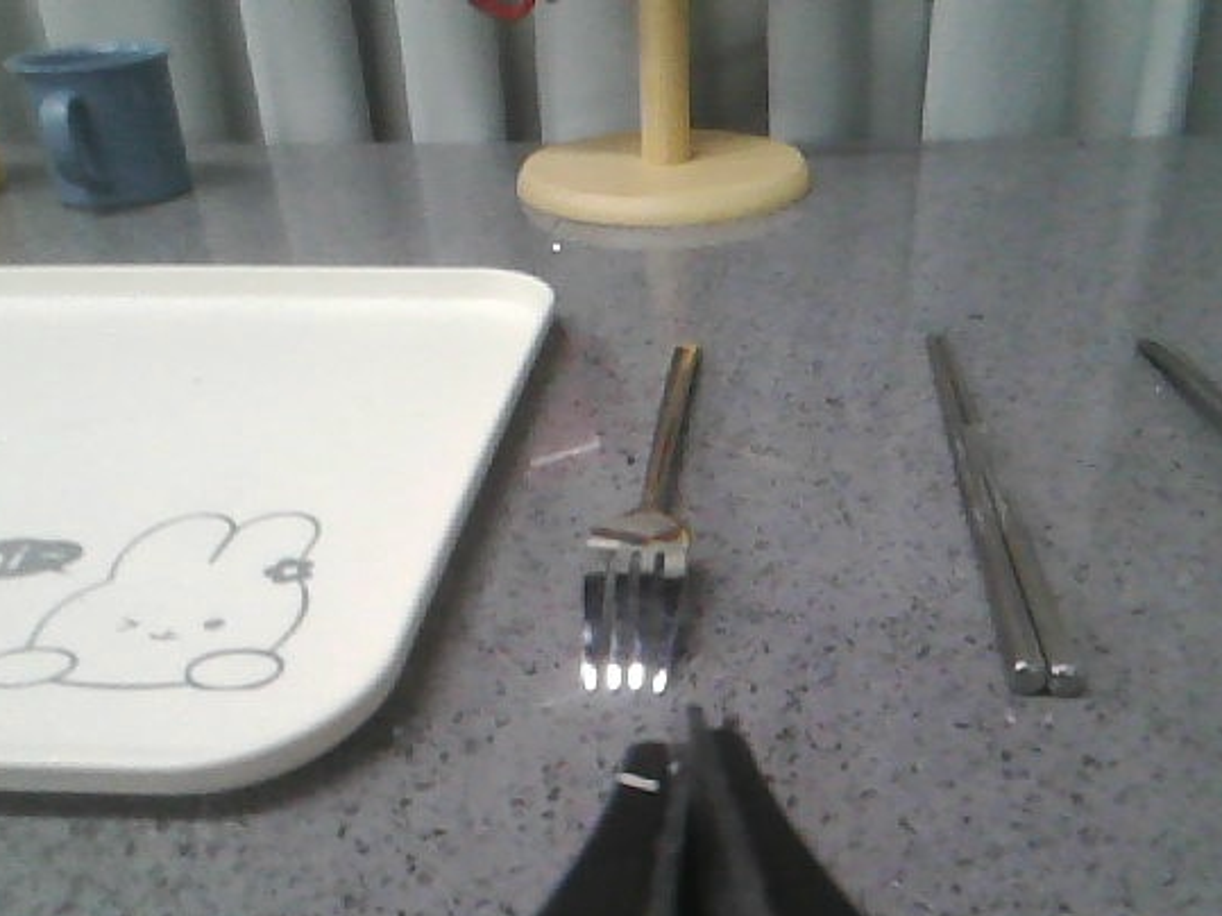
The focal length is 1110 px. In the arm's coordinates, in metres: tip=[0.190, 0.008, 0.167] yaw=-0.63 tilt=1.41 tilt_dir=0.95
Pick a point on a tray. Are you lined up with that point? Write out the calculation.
Tray: pixel (221, 465)
Going straight down, the gripper lands: below the image
Gap right in the image ≈ -0.136 m
Gap up in the image ≈ 0.199 m
Image right, in the arm's axes = (cos(yaw), sin(yaw)) = (cos(-0.63), sin(-0.63)) = (0.808, -0.589)
Image up, in the arm's axes = (-sin(yaw), cos(yaw)) = (0.589, 0.808)
Move = gap right * image right + gap up * image up = -0.136 * (0.808, -0.589) + 0.199 * (0.589, 0.808) = (0.007, 0.241) m
Target = tip + move = (0.190, 0.008) + (0.007, 0.241) = (0.197, 0.249) m
Length of the move = sqrt(0.007^2 + 0.241^2) = 0.241 m
Lined up (within 0.02 m)? 0.241 >= 0.02, so no
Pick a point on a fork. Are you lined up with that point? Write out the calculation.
Fork: pixel (635, 588)
Going straight down, the gripper lands: below the image
Gap right in the image ≈ -0.015 m
Gap up in the image ≈ 0.115 m
Image right, in the arm's axes = (cos(yaw), sin(yaw)) = (cos(-0.63), sin(-0.63)) = (0.808, -0.589)
Image up, in the arm's axes = (-sin(yaw), cos(yaw)) = (0.589, 0.808)
Move = gap right * image right + gap up * image up = -0.015 * (0.808, -0.589) + 0.115 * (0.589, 0.808) = (0.056, 0.102) m
Target = tip + move = (0.190, 0.008) + (0.056, 0.102) = (0.246, 0.110) m
Length of the move = sqrt(0.056^2 + 0.102^2) = 0.116 m
Lined up (within 0.02 m)? 0.116 >= 0.02, so no
